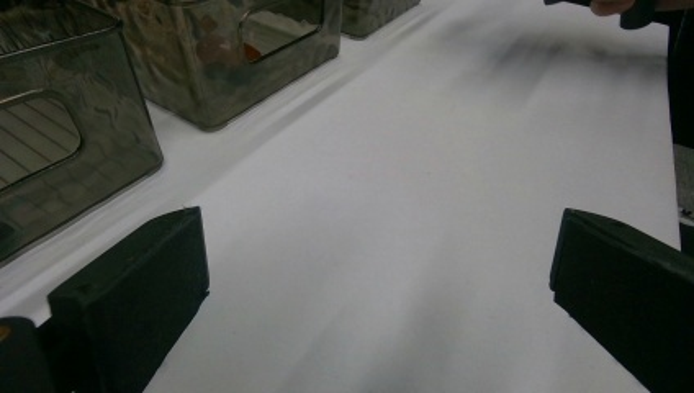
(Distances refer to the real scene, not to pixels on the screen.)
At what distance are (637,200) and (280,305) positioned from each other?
0.727 ft

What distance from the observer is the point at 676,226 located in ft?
0.674

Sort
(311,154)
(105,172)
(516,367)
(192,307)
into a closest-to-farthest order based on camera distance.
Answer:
(192,307) < (516,367) < (105,172) < (311,154)

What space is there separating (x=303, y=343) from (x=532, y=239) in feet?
0.429

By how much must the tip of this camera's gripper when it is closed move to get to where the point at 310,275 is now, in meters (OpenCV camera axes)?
(-0.027, 0.029, 0.049)

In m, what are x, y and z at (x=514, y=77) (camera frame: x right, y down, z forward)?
(0.147, -0.105, 0.311)

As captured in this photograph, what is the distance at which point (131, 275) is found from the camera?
0.061 m

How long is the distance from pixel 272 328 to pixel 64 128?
0.180 m

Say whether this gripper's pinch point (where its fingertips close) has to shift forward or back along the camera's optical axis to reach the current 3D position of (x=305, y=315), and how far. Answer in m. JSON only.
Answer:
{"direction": "forward", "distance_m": 0.037}

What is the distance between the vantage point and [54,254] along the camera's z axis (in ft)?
0.520

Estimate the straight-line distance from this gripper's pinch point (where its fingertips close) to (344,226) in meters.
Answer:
0.072

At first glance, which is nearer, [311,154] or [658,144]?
[311,154]

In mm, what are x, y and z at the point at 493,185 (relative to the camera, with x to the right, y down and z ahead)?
(88, -7, 214)

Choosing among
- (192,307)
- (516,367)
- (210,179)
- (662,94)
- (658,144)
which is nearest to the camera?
(192,307)

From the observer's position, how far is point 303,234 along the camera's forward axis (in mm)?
178

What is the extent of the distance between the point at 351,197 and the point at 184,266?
0.422 feet

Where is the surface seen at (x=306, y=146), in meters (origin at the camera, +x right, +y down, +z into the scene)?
(-0.025, -0.032, 0.224)

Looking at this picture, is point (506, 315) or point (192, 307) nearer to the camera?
point (192, 307)

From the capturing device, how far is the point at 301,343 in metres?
0.142

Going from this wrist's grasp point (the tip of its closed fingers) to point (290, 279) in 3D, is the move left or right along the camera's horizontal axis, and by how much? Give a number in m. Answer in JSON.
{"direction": "left", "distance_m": 0.035}

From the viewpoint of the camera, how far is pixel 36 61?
131 mm

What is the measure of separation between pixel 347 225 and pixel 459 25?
303 mm

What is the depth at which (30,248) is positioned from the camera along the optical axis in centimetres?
15.8

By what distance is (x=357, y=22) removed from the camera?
0.326 m

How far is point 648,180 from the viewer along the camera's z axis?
23.0 centimetres

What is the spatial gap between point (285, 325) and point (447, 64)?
26.7 cm
